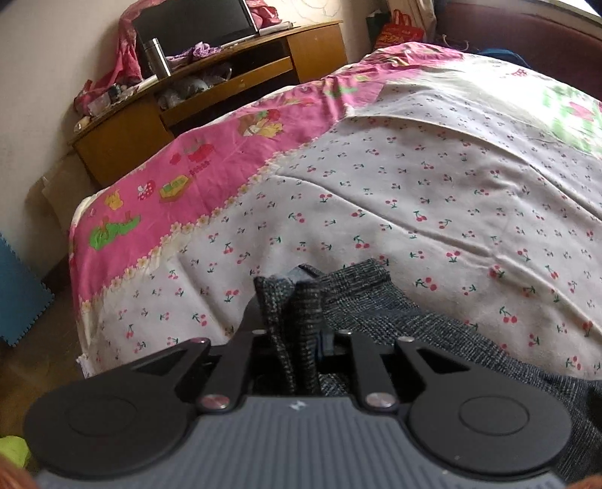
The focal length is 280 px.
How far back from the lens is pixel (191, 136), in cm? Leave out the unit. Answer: 56.5
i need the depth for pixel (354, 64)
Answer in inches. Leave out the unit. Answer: 32.5
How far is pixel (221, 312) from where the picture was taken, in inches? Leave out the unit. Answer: 10.5
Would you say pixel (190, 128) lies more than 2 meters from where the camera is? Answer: no
